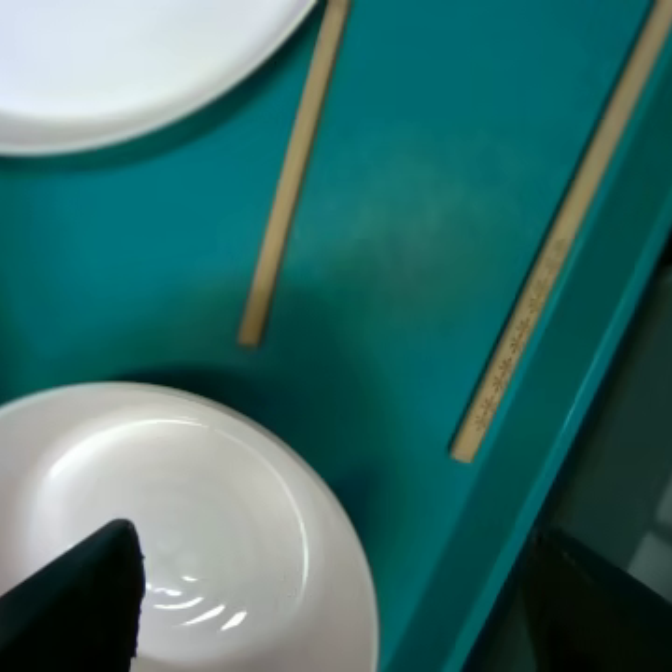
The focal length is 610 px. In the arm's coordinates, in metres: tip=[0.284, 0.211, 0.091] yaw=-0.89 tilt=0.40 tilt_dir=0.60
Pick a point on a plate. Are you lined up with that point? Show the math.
Plate: pixel (94, 454)
Spot straight below the gripper: (321, 435)
Error right in the picture ≈ -0.069 m
Error up in the picture ≈ -0.006 m
Picture right, in the arm's axes = (cos(yaw), sin(yaw)) = (cos(-0.89), sin(-0.89)) = (0.629, -0.777)
Picture up, in the arm's axes = (-sin(yaw), cos(yaw)) = (0.777, 0.629)
Move = error right * picture right + error up * picture up = -0.069 * (0.629, -0.777) + (-0.006) * (0.777, 0.629) = (-0.048, 0.050) m
New position = tip + move = (0.284, 0.211) + (-0.048, 0.050) = (0.236, 0.261) m
Length of the move = sqrt((-0.048)^2 + 0.050^2) = 0.069 m
Lined up (within 0.02 m)? 0.069 >= 0.02, so no
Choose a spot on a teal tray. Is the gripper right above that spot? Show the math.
Teal tray: pixel (84, 251)
Spot straight below the gripper: (321, 435)
Error right in the picture ≈ -0.074 m
Error up in the picture ≈ 0.057 m
Picture right, in the arm's axes = (cos(yaw), sin(yaw)) = (cos(-0.89), sin(-0.89)) = (0.629, -0.777)
Picture up, in the arm's axes = (-sin(yaw), cos(yaw)) = (0.777, 0.629)
Move = error right * picture right + error up * picture up = -0.074 * (0.629, -0.777) + 0.057 * (0.777, 0.629) = (-0.002, 0.093) m
New position = tip + move = (0.284, 0.211) + (-0.002, 0.093) = (0.282, 0.304) m
Length of the move = sqrt((-0.002)^2 + 0.093^2) = 0.093 m
Lined up (within 0.02 m)? 0.093 >= 0.02, so no
